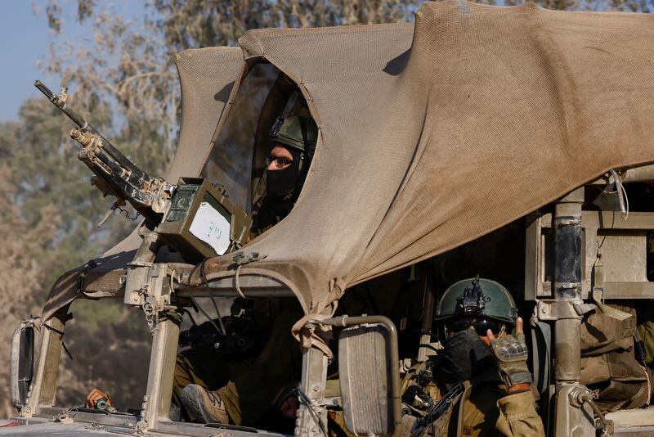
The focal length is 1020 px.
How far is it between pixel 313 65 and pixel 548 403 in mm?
2517

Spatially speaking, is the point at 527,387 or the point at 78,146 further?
the point at 78,146

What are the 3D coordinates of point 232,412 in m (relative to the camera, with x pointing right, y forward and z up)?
(-0.53, 5.70, -1.08)

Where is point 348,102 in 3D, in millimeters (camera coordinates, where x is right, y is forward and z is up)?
(122, 5734, 652)

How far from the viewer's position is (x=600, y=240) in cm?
526

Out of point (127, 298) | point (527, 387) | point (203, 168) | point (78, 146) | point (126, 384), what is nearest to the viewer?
point (527, 387)

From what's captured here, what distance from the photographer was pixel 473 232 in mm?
4879

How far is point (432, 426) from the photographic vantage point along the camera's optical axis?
4812 millimetres

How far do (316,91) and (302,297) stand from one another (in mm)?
1812

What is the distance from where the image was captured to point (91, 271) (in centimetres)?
639

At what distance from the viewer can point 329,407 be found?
4.85m

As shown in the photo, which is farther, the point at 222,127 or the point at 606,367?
the point at 222,127

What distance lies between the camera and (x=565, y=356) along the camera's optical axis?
4.88m

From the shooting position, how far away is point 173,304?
548 centimetres

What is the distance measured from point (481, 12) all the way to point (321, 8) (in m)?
13.3

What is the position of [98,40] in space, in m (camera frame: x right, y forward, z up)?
(-4.46, 19.86, 3.47)

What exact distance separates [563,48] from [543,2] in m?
12.4

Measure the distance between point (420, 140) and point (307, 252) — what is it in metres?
0.80

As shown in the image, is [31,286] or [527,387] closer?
[527,387]

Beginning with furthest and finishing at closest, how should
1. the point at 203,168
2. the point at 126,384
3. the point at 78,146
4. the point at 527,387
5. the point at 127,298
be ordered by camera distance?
the point at 78,146 → the point at 126,384 → the point at 203,168 → the point at 127,298 → the point at 527,387

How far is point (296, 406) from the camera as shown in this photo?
5297mm

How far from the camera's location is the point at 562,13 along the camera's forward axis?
5.31m

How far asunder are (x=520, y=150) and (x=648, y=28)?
3.49 ft
